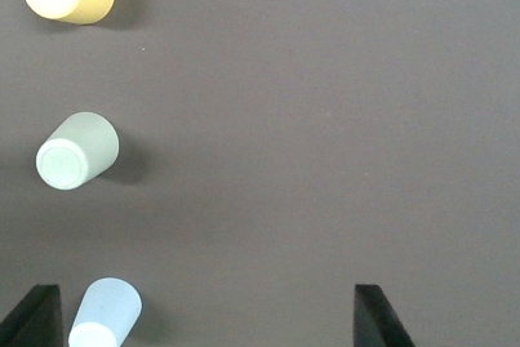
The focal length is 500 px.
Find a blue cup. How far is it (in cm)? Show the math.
Pixel: (106, 321)
Edge pixels: (79, 310), (128, 334)
Size in the image = √((128 - 79)² + (334 - 310)²) = 55 px
Real size ≈ 6.4 cm
Depth = focal length × real size / size in the image = 500 × 6.4 / 55 = 58.2 cm
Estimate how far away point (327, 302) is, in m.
0.638
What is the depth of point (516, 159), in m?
0.577
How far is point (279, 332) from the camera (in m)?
0.653
